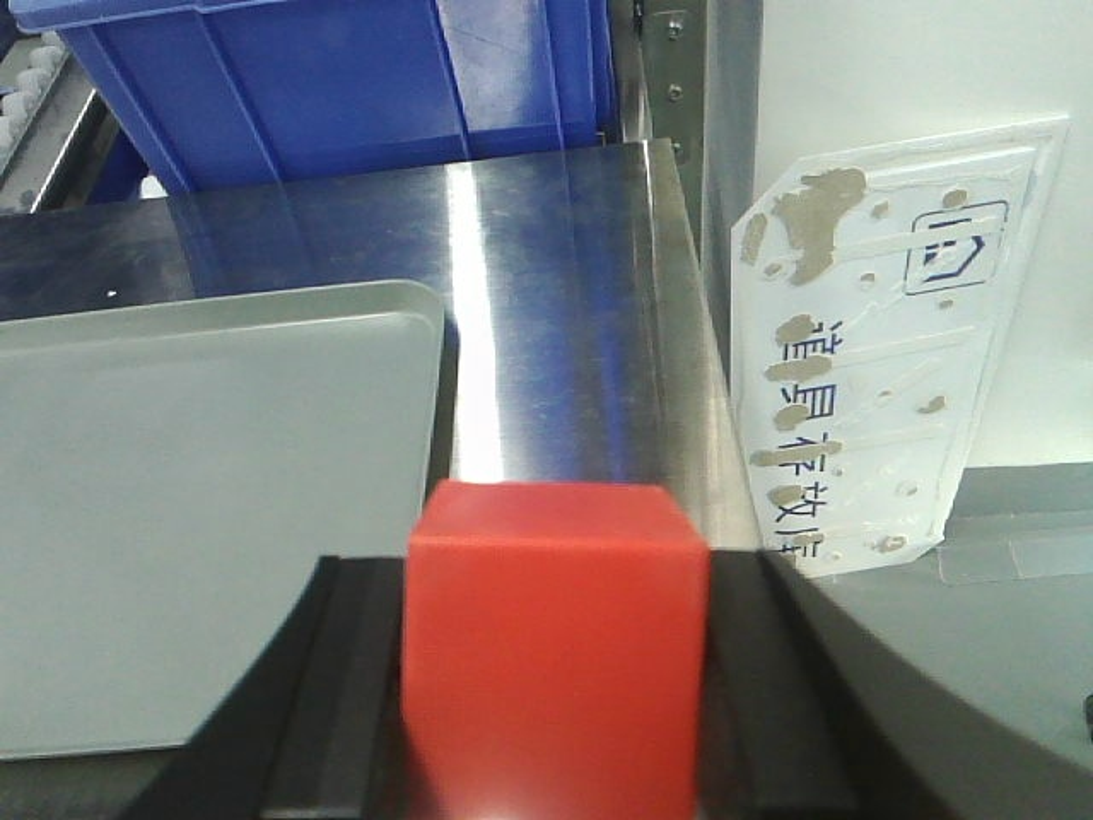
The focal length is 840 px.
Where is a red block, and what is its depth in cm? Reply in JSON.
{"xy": [555, 597], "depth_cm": 9.4}
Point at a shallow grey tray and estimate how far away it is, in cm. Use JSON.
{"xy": [195, 448], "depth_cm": 39.7}
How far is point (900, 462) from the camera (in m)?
1.02
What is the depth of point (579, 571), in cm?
9.3
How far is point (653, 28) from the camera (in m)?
0.63
